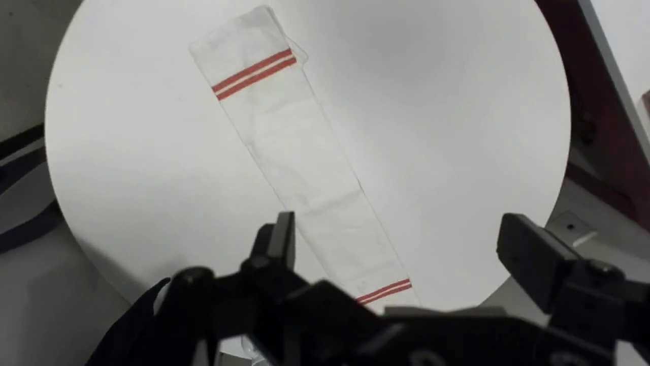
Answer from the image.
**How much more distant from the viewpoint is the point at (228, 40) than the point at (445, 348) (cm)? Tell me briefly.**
Around 47.3 centimeters, I think.

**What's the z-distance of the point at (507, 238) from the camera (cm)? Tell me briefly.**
About 15.5 centimeters from the camera.

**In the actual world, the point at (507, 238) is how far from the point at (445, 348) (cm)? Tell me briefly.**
It's about 9.2 centimeters.

